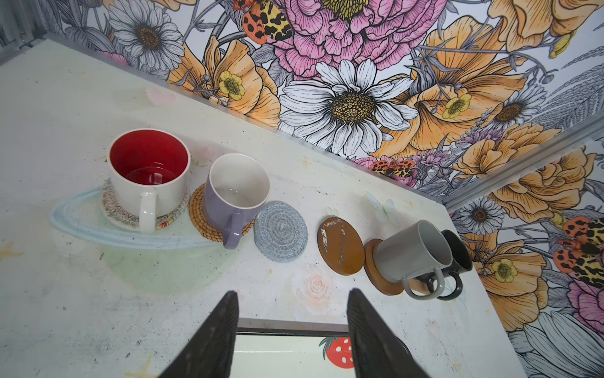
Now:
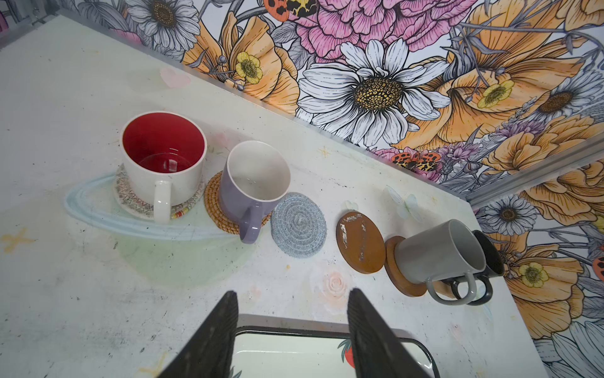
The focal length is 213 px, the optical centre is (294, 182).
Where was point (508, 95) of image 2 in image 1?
[467, 107]
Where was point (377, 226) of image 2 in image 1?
[357, 230]
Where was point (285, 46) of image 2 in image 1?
[265, 66]
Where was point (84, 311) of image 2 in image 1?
[70, 320]
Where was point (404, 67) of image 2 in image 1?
[374, 83]
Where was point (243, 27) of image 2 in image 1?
[224, 49]
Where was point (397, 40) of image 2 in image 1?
[366, 60]
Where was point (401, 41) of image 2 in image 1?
[369, 60]
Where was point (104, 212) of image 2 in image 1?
[91, 225]
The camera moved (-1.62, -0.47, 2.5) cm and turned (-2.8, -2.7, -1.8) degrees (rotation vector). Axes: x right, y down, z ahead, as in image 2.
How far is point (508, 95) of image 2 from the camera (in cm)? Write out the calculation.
In image 1: (467, 107)
Lens distortion: small, but non-square pixels can throw off triangulation
Estimated depth ≈ 46.9 cm
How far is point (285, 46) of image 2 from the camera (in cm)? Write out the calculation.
In image 1: (265, 66)
Lens distortion: small, but non-square pixels can throw off triangulation
Estimated depth ≈ 42.1 cm
